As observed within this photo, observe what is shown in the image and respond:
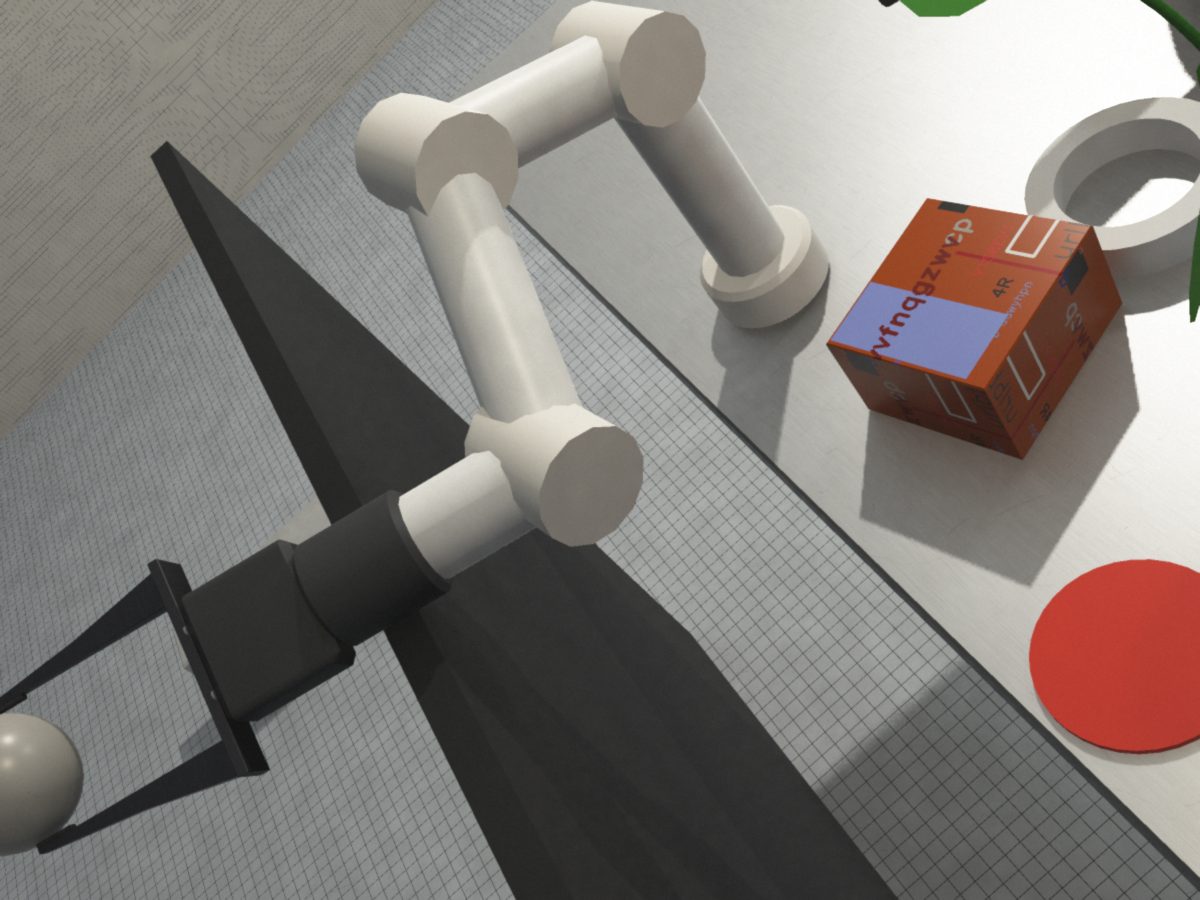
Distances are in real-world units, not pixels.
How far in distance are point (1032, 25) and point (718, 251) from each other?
0.263 meters

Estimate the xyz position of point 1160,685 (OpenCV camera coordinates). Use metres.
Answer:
(0.238, 0.100, 0.534)

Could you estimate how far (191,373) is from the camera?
2.914 metres

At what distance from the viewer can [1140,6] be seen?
2.514 feet

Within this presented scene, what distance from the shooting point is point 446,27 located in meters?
3.208

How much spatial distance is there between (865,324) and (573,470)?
19.8 centimetres

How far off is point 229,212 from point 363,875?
110.6 cm

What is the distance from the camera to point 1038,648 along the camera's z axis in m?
0.572

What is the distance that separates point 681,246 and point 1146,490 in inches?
14.99

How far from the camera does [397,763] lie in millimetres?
1903

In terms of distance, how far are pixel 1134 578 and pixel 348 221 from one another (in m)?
2.561

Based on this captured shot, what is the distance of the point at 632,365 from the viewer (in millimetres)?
2119

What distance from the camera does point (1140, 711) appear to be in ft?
1.748

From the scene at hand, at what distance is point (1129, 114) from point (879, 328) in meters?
0.196

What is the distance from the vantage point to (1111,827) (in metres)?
1.320

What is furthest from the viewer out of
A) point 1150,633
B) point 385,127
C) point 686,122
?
point 686,122

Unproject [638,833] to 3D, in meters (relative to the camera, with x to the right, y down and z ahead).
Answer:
(0.019, 0.190, 0.623)

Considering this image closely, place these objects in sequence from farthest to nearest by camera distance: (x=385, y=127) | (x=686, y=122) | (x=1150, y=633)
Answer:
1. (x=686, y=122)
2. (x=385, y=127)
3. (x=1150, y=633)

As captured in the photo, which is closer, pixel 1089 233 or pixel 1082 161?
pixel 1089 233

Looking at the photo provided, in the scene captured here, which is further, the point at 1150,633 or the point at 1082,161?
the point at 1082,161

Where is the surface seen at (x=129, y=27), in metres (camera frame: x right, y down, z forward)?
(-1.111, -0.998, 2.965)

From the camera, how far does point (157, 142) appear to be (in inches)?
122.65
